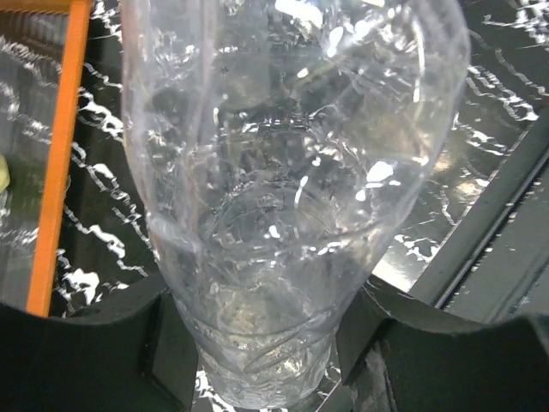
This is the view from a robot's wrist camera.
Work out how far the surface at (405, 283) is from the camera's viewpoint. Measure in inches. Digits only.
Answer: 14.8
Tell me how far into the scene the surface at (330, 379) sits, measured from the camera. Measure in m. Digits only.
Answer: 0.366
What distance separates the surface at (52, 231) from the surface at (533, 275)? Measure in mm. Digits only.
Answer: 540
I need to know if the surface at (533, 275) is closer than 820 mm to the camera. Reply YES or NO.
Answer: YES
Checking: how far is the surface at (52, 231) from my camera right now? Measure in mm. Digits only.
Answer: 363
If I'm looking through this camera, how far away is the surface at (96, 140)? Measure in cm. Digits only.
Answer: 40.1
